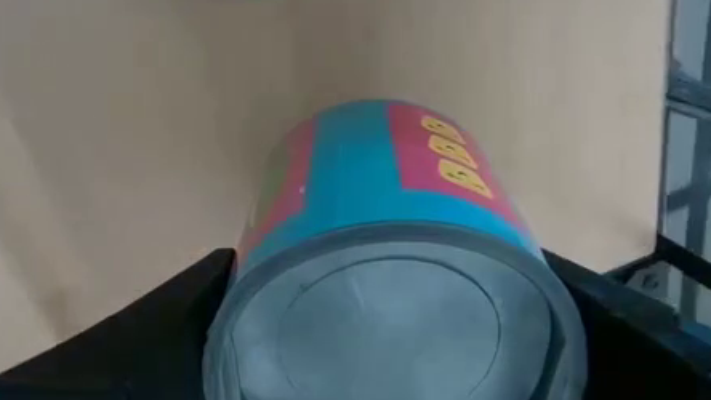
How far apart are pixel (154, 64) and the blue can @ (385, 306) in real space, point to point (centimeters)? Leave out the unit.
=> 13
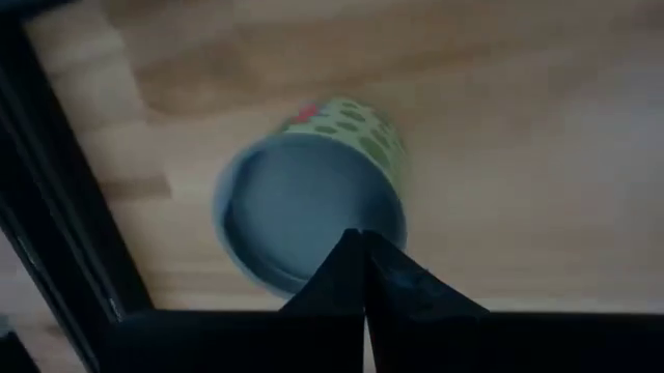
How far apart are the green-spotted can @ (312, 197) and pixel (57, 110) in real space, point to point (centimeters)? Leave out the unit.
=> 17
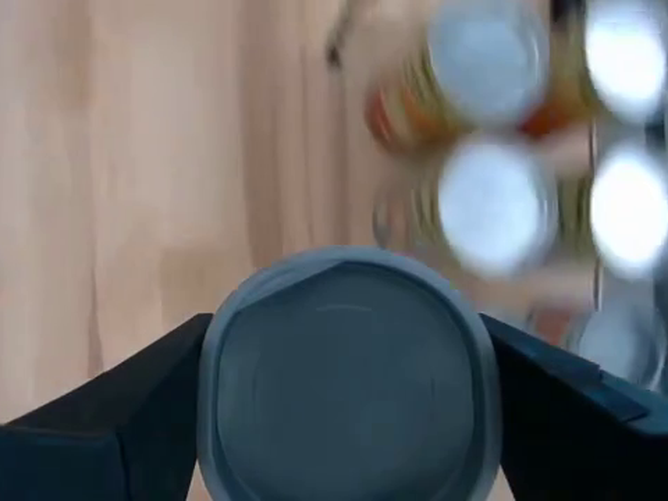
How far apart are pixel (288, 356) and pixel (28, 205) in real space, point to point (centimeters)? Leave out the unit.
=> 31
